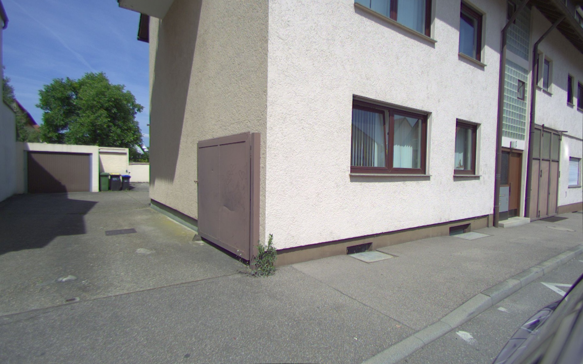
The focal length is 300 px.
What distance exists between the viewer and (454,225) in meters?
7.28

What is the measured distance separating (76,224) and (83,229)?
88 centimetres

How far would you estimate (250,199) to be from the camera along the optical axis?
4434 mm

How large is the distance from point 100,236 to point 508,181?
36.0 feet

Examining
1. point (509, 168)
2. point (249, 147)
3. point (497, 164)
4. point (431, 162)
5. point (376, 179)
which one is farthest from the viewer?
point (509, 168)

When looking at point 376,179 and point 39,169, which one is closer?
point 376,179

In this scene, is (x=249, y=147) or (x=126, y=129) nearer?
(x=249, y=147)

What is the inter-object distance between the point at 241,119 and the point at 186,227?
359cm

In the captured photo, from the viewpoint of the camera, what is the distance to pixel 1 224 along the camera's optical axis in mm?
7219

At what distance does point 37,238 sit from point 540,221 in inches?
550

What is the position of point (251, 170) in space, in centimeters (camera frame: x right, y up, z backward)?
(-53, 12, -441)

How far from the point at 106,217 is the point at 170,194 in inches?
85.9

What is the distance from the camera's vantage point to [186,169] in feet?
24.0

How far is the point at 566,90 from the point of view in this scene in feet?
38.6

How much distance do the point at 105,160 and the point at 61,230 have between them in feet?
43.7

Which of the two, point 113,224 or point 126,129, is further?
point 126,129

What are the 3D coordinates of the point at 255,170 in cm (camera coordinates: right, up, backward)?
(-45, 10, -426)

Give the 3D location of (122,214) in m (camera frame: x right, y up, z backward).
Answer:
(-5.13, -1.09, -9.37)

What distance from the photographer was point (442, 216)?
6.86 meters

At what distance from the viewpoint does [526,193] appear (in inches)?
385

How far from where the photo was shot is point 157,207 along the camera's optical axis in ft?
33.8

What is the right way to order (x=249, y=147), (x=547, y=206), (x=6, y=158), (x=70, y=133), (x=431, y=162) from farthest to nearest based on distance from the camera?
(x=70, y=133), (x=6, y=158), (x=547, y=206), (x=431, y=162), (x=249, y=147)

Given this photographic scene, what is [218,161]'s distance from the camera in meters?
5.34
